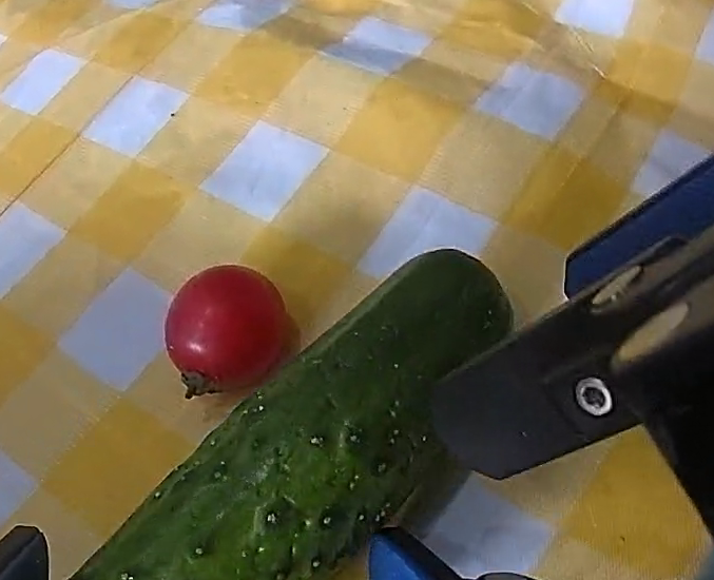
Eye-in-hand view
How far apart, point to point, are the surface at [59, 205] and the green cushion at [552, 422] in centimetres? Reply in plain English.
There isn't a green cushion in this view.
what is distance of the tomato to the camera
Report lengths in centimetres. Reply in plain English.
18.0 cm.
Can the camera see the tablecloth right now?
yes
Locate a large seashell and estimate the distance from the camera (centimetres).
I can't tell, because I don't see any large seashell.
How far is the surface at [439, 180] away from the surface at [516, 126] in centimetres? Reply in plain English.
It's about 3.1 cm.
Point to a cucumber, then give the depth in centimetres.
[267, 498], 13.3 cm
